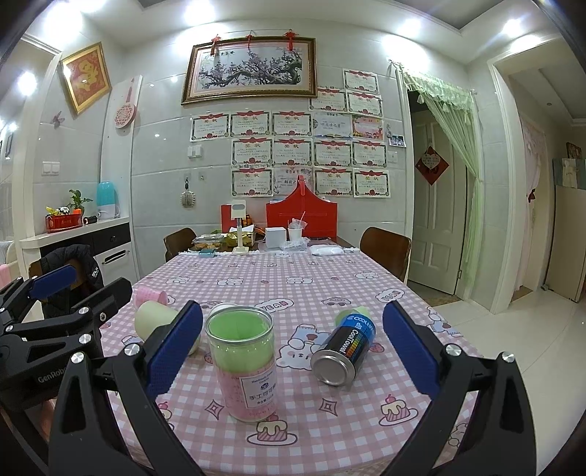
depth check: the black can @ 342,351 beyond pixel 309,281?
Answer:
No
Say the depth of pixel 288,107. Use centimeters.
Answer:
136.2 cm from the camera.
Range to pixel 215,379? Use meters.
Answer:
That's 0.272 m.
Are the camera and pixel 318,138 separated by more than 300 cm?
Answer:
No
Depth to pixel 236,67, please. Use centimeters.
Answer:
Approximately 125.7 cm.
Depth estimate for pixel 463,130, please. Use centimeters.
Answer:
It's about 141.2 cm away.
